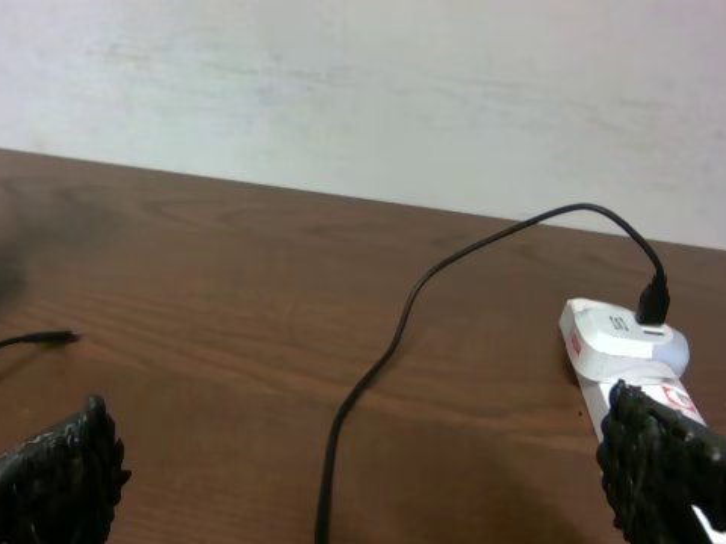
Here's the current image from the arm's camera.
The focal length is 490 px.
The spot at pixel x=263, y=366 and the spot at pixel x=561, y=313: how much farther off is the second one in cm? Just the number. -> 9.1
Roughly how far is the spot at pixel x=263, y=366 from the spot at pixel x=300, y=112 in the actual scene in cm? Just the number. -> 34.8
How far back from the lens is the spot at pixel x=555, y=89 in cm? Just the number. -> 53.1
